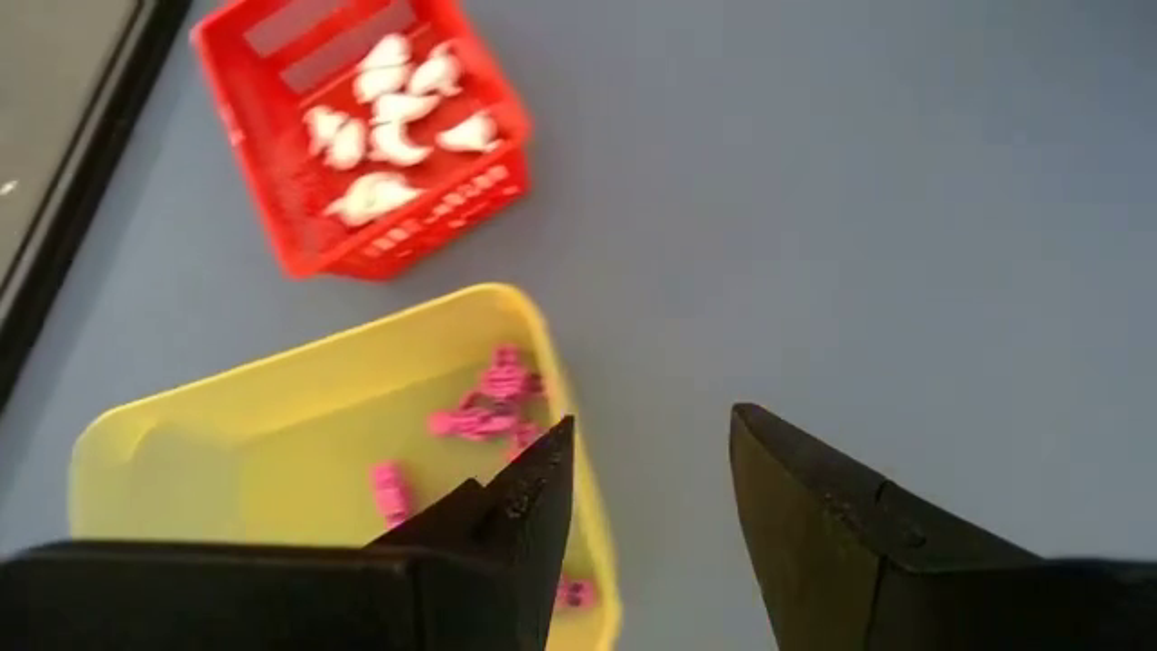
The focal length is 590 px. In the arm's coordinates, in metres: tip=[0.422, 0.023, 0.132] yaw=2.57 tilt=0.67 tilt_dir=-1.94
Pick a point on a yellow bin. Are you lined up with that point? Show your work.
Yellow bin: pixel (328, 454)
Going straight down, the gripper lands at: (664, 479)
Error right in the picture: about -0.152 m
Error up in the picture: about 0.013 m
Picture right, in the arm's axes = (cos(yaw), sin(yaw)) = (cos(2.57), sin(2.57)) = (-0.841, 0.541)
Picture up, in the arm's axes = (-sin(yaw), cos(yaw)) = (-0.541, -0.841)
Move = error right * picture right + error up * picture up = -0.152 * (-0.841, 0.541) + 0.013 * (-0.541, -0.841) = (0.121, -0.093) m
Goal = tip + move = (0.422, 0.023) + (0.121, -0.093) = (0.543, -0.070) m
Distance to move = sqrt(0.121^2 + (-0.093)^2) = 0.153 m
Lined up (within 0.02 m)? 0.153 >= 0.02, so no
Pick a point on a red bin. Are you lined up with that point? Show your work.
Red bin: pixel (364, 134)
Going straight down, the gripper lands at: (664, 479)
Error right in the picture: about -0.146 m
Error up in the picture: about 0.173 m
Picture right, in the arm's axes = (cos(yaw), sin(yaw)) = (cos(2.57), sin(2.57)) = (-0.841, 0.541)
Picture up, in the arm's axes = (-sin(yaw), cos(yaw)) = (-0.541, -0.841)
Move = error right * picture right + error up * picture up = -0.146 * (-0.841, 0.541) + 0.173 * (-0.541, -0.841) = (0.029, -0.224) m
Goal = tip + move = (0.422, 0.023) + (0.029, -0.224) = (0.451, -0.201) m
Distance to move = sqrt(0.029^2 + (-0.224)^2) = 0.226 m
Lined up (within 0.02 m)? 0.226 >= 0.02, so no
